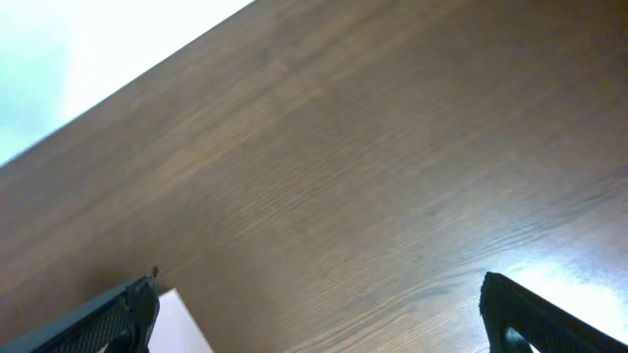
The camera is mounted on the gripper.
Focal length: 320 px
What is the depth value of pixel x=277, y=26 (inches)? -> 15.5
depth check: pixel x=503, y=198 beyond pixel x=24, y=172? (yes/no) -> No.
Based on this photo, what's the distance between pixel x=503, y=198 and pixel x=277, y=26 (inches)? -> 13.2
